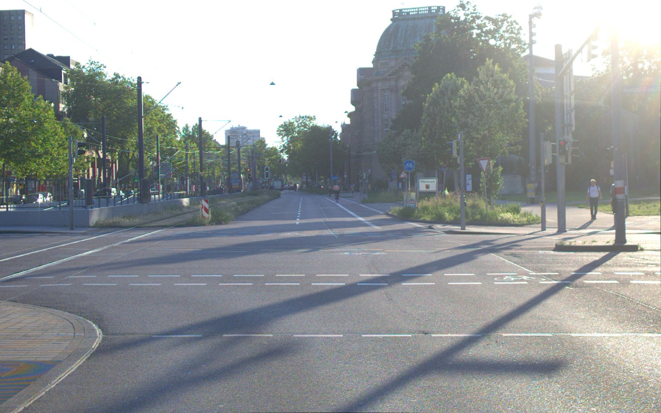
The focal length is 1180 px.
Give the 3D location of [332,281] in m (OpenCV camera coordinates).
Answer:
(0.06, 1.24, 18.79)

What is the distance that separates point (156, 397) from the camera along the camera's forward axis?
28.1ft

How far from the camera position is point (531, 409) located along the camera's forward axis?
8.09 m

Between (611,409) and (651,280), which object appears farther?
(651,280)

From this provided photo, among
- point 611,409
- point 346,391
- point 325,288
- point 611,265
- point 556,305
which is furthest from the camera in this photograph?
point 611,265

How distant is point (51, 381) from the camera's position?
9.09 metres

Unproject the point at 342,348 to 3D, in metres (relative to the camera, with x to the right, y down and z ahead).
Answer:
(0.13, 1.37, 11.13)

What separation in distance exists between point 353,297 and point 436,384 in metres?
6.94

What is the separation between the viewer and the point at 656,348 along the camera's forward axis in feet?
36.7

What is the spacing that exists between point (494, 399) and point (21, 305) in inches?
339

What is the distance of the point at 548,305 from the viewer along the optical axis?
49.3ft

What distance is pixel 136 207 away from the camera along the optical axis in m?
53.9

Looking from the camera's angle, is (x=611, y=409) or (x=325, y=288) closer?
(x=611, y=409)

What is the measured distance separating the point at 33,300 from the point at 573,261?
37.5 ft

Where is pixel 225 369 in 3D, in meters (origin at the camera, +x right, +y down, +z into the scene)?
(-0.86, 1.40, 9.92)

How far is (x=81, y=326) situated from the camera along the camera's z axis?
40.8 ft

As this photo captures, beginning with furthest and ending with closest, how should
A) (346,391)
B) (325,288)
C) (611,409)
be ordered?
(325,288) > (346,391) > (611,409)

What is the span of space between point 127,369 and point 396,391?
2392 millimetres

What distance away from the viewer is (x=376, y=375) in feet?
31.6

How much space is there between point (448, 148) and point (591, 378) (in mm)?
60397

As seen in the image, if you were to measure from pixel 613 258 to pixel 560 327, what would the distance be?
11.7 m

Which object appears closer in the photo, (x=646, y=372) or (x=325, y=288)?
(x=646, y=372)

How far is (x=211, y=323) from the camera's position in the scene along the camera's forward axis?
43.2ft
